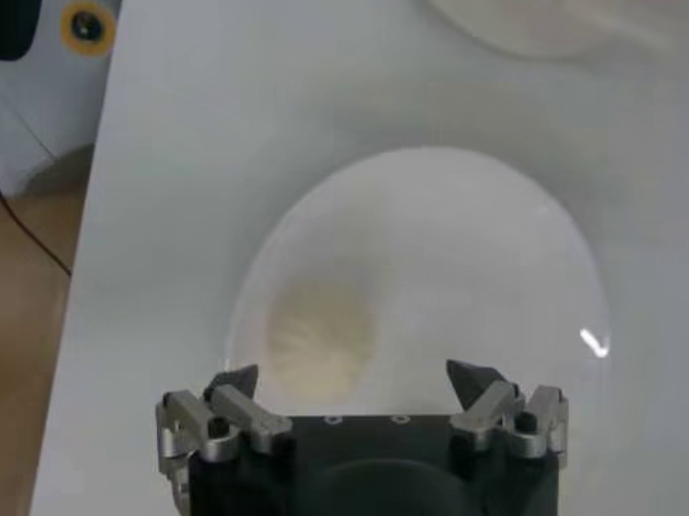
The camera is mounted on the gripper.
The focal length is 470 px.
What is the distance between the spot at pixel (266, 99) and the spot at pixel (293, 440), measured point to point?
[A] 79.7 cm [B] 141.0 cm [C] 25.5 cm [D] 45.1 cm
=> C
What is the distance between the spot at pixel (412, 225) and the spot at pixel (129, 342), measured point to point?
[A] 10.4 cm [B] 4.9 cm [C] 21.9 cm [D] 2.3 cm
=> C
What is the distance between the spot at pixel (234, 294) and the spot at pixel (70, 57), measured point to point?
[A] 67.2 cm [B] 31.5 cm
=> A
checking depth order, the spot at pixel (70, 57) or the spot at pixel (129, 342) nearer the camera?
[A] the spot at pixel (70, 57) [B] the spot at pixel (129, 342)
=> B
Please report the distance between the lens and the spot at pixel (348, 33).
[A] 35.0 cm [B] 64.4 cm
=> A
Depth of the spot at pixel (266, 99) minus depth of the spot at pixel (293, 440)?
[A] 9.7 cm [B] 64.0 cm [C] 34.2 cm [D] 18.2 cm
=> D
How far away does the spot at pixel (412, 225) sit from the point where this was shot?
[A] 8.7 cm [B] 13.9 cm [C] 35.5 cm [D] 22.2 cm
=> C
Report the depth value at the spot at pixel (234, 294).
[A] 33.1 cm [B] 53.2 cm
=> A
